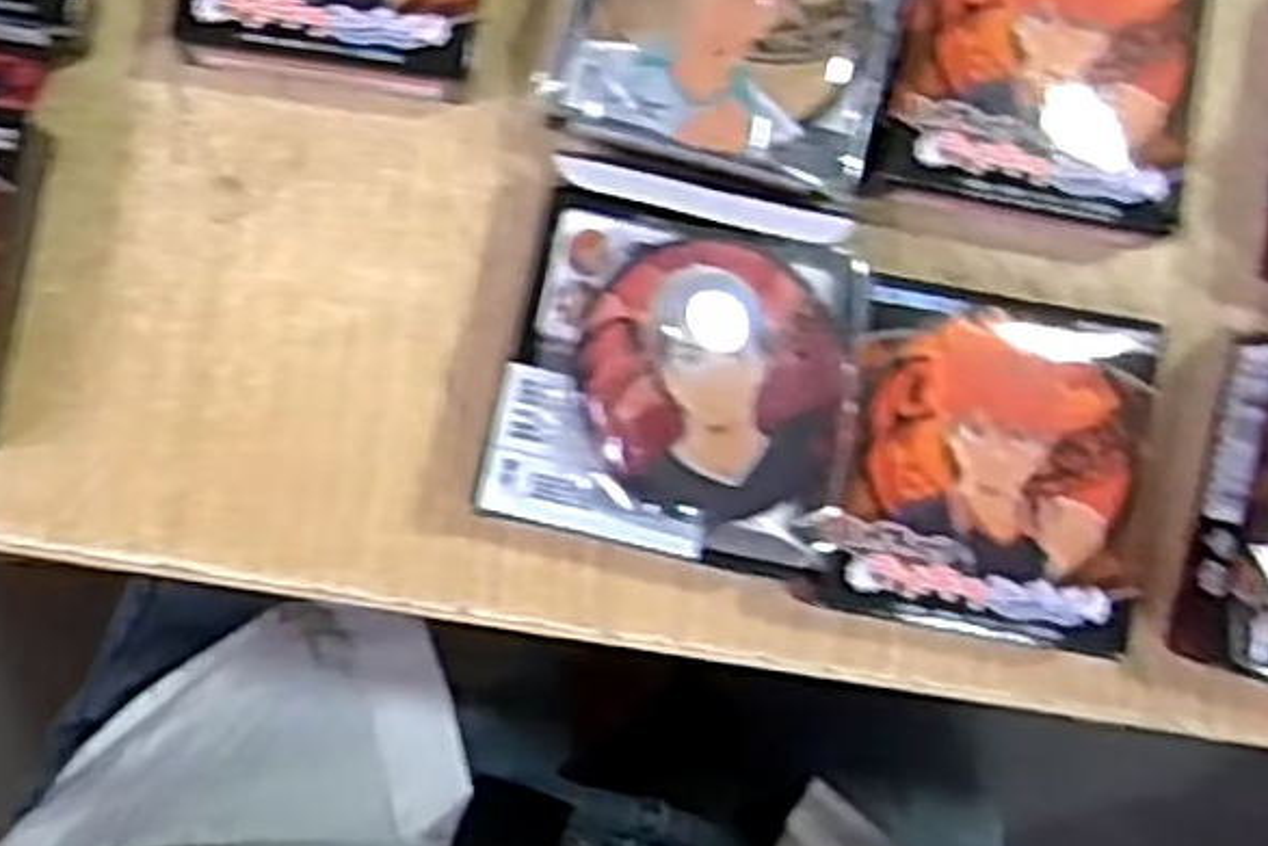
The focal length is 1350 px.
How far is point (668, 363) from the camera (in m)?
0.26
